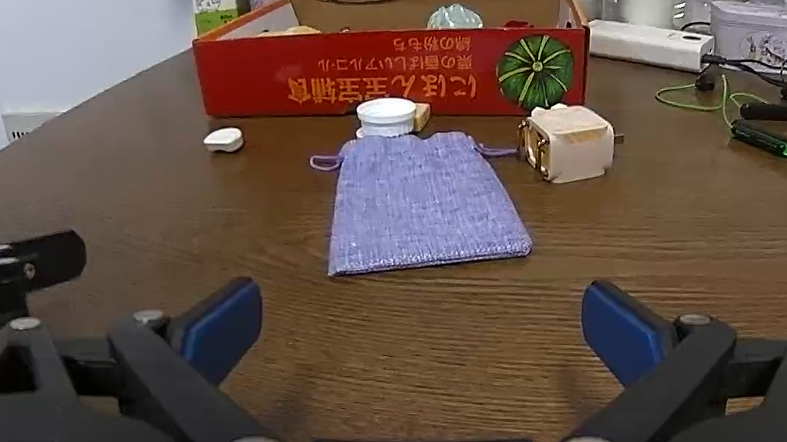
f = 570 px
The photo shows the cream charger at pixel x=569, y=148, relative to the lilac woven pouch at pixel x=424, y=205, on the right.
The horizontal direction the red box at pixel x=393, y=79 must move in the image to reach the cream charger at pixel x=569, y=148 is right.
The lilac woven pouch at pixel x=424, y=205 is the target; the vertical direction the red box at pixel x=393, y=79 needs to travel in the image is down.
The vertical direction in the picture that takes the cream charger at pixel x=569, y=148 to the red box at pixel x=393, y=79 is up.
